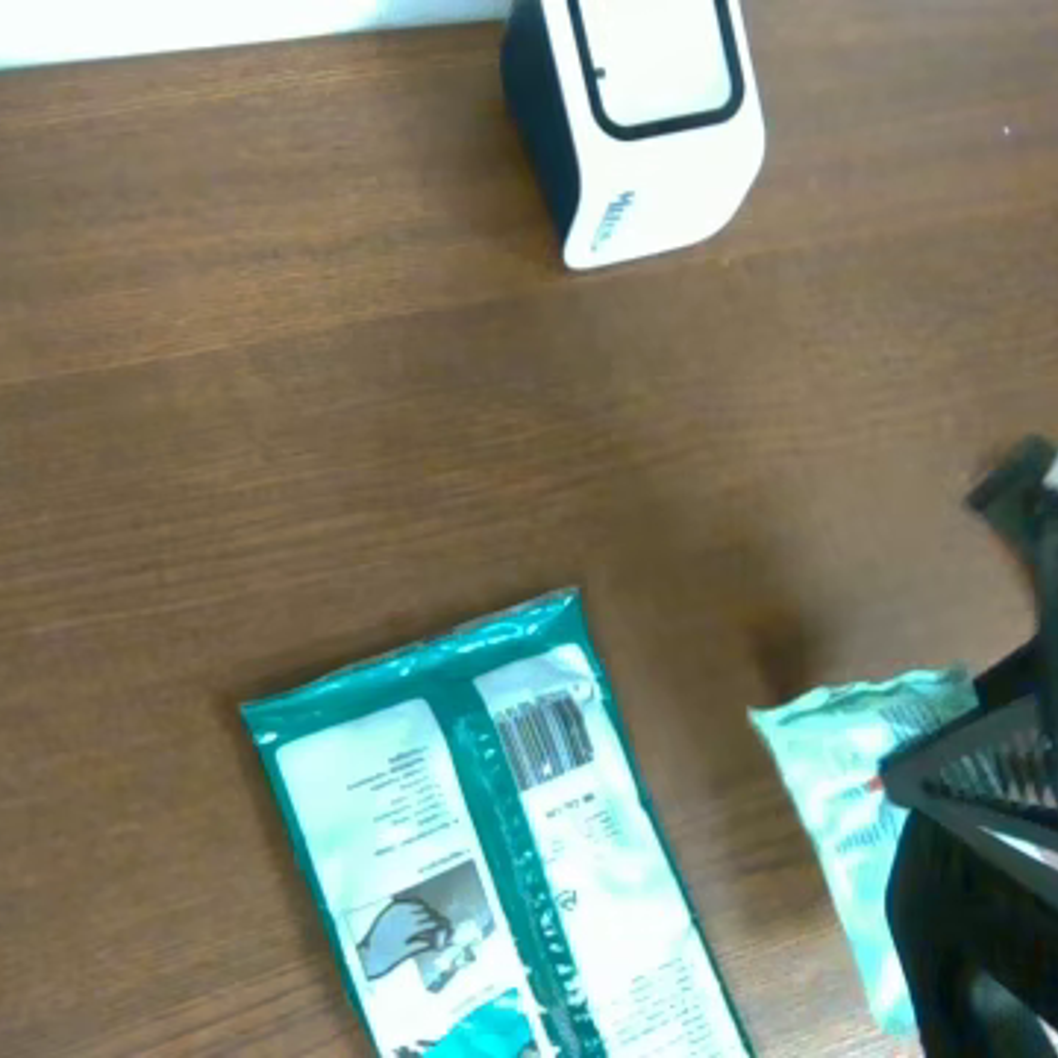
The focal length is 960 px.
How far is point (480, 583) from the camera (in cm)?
39.7
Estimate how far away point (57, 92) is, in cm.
42.0
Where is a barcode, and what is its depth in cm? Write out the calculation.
Position in the image: (545, 730)
Edge pixels: (506, 753), (583, 722)
Apparent size = √((583 − 506)² + (753 − 722)²) = 83 px
Actual size ≈ 3.3 cm
Depth = focal length × actual size / apparent size = 960 × 3.3 / 83 = 38.2 cm
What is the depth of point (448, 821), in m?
0.348
